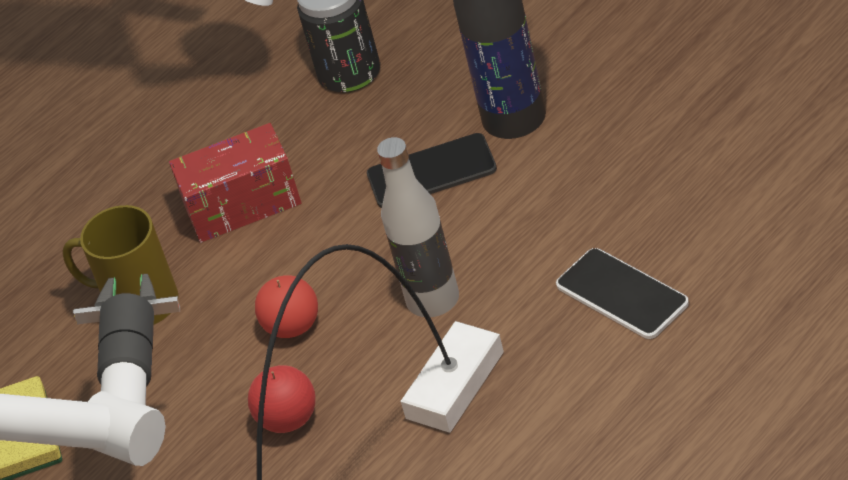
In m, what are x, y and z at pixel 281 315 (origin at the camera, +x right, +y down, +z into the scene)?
(-0.134, 0.071, 2.502)

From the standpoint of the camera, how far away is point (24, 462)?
2.85m

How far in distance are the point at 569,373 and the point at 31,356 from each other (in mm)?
617

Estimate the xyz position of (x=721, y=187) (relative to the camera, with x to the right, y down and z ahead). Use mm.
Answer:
(331, -58, 2971)

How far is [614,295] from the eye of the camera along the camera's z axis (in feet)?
9.44

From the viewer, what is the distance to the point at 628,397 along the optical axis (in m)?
2.78

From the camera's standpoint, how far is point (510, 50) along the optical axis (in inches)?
118.01

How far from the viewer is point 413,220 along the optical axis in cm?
281.5

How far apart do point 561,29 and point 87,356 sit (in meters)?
0.70

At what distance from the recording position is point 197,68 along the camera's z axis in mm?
3283

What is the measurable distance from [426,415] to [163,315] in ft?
1.21

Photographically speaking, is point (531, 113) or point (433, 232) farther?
point (531, 113)

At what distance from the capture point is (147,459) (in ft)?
8.70

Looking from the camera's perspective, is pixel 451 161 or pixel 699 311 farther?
pixel 451 161

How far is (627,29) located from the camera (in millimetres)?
3183

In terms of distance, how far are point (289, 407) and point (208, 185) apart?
0.34 meters
